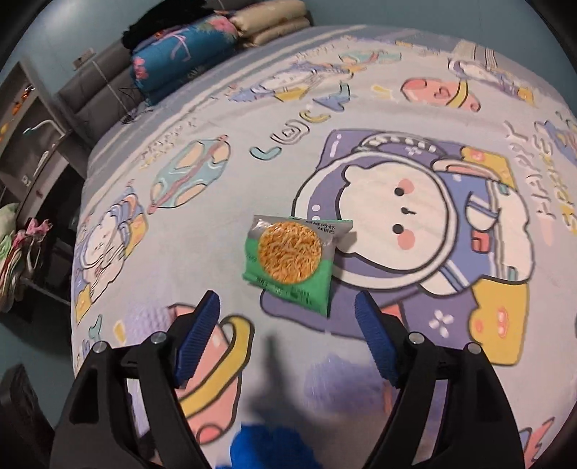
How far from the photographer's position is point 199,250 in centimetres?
23.8

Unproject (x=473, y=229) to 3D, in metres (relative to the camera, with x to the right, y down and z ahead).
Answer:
(0.171, -0.004, 0.152)

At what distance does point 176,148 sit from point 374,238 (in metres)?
0.439

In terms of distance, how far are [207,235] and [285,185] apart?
108 mm

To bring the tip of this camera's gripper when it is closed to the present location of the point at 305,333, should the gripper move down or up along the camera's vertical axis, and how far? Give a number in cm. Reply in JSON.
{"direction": "down", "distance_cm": 4.0}

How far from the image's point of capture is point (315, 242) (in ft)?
0.522

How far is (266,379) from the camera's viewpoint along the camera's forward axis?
14.7 cm

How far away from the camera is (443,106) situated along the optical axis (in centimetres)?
24.4

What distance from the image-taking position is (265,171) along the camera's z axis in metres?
0.274

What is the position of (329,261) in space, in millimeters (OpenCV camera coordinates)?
(29, 19, 156)

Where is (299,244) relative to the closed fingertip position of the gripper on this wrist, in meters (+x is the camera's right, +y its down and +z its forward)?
(0.007, -0.029, 0.033)

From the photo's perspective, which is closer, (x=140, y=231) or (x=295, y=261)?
(x=295, y=261)

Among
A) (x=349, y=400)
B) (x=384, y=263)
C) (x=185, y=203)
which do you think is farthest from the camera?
(x=185, y=203)

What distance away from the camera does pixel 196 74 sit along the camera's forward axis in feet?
2.963

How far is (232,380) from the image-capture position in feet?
0.501

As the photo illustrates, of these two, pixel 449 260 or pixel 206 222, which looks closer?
pixel 449 260

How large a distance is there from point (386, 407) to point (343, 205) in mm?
182

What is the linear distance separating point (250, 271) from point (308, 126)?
232mm

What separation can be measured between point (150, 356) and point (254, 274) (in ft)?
0.405

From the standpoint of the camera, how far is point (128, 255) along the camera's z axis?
10.94 inches

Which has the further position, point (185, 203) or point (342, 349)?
point (185, 203)

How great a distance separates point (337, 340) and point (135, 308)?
241 millimetres

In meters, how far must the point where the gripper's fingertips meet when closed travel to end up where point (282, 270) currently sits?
0.037

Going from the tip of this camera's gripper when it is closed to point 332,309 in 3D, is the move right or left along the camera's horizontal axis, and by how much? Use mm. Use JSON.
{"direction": "right", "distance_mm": 33}

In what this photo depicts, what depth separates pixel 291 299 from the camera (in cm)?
16.8

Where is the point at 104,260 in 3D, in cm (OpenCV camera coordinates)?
(-33.0, 4.6, 29.5)

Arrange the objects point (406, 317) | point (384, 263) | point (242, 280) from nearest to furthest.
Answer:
point (406, 317)
point (384, 263)
point (242, 280)
